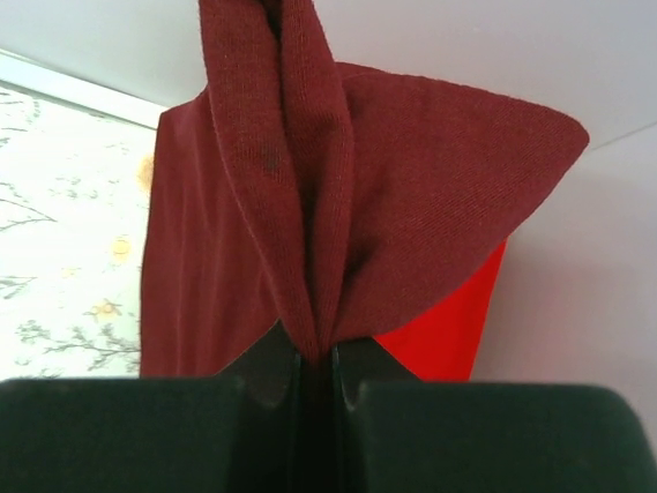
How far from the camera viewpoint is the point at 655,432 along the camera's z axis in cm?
23.5

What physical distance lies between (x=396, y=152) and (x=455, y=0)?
136mm

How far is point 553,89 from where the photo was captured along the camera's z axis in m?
0.26

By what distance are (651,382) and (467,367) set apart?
131 millimetres

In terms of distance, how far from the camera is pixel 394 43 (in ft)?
0.80

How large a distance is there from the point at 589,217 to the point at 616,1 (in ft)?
0.51

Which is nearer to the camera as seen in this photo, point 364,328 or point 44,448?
point 44,448

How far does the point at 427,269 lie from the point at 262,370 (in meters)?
0.04

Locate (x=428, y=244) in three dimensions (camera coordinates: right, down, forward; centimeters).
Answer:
(2.3, -0.1, 10.6)

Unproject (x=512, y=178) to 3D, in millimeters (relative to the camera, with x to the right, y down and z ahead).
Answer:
(46, -17, 114)

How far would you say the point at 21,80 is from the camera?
0.34 meters

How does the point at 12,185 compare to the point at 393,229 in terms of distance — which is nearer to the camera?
the point at 393,229

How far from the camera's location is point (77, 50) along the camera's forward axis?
0.32 m

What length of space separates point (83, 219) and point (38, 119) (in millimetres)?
85

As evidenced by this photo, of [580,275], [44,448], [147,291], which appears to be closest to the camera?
[44,448]

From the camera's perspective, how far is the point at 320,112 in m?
0.10

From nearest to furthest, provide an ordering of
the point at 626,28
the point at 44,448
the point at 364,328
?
the point at 44,448 → the point at 364,328 → the point at 626,28

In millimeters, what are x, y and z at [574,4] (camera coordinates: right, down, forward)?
(108, -106, 196)

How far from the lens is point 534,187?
11.5 cm

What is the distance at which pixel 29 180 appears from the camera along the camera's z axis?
1.083 feet

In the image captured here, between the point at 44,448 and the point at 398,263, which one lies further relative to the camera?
the point at 398,263

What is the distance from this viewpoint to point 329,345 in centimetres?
9.7

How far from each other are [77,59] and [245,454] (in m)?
0.37
